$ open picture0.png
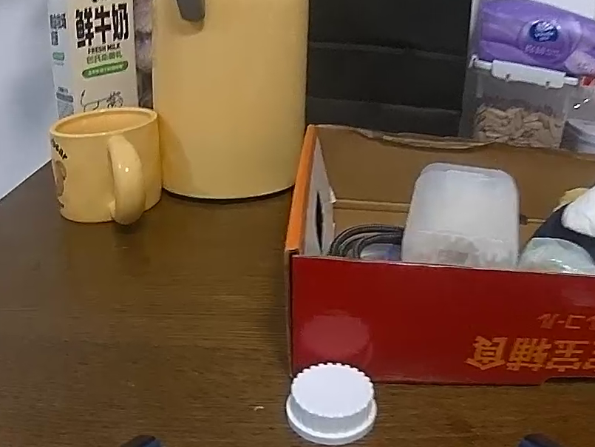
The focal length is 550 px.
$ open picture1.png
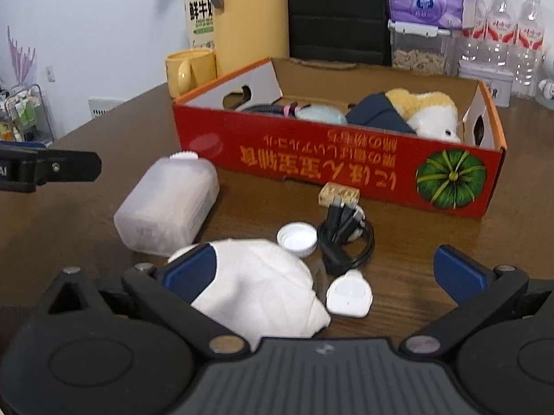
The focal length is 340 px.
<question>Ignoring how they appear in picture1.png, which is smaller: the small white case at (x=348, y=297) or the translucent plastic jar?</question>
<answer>the small white case</answer>
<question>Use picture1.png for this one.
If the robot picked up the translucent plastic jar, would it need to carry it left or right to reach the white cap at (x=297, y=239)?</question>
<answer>right</answer>
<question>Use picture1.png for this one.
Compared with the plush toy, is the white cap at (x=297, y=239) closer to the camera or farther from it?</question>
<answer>closer</answer>
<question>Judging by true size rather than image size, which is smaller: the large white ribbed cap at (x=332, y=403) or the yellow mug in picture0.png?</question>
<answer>the large white ribbed cap</answer>
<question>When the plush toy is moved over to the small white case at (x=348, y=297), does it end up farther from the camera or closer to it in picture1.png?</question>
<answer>closer</answer>
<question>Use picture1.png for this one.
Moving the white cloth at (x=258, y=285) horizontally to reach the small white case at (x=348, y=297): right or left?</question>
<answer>right</answer>
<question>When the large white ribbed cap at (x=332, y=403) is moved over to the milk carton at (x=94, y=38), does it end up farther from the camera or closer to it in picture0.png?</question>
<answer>farther</answer>
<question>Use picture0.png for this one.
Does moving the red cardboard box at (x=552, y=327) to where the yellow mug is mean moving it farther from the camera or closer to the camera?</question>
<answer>farther</answer>
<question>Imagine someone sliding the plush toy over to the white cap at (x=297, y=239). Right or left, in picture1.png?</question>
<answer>left</answer>
